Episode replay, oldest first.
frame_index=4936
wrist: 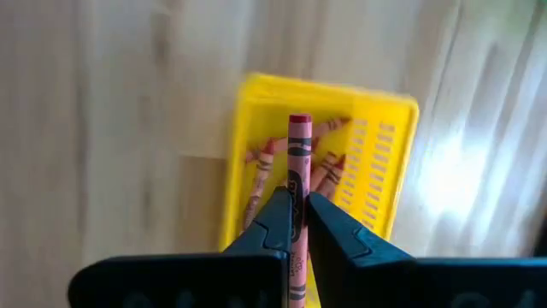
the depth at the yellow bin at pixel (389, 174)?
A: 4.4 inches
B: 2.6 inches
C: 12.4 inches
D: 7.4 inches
D
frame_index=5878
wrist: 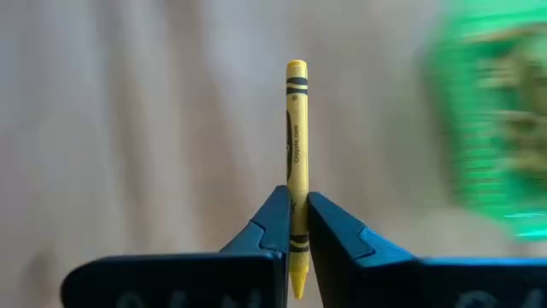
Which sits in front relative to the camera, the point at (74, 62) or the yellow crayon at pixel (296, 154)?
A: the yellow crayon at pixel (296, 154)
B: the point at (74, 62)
A
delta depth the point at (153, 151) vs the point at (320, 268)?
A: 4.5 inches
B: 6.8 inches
A
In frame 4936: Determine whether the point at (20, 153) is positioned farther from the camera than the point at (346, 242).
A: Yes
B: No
A
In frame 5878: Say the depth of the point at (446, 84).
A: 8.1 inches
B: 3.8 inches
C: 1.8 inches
A
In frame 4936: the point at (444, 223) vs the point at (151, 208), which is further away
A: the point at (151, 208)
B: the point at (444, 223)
B
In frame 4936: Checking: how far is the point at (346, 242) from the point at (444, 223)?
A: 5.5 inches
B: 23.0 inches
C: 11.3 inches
C
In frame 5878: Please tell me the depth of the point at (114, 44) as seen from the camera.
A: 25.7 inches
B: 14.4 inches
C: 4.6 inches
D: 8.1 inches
D
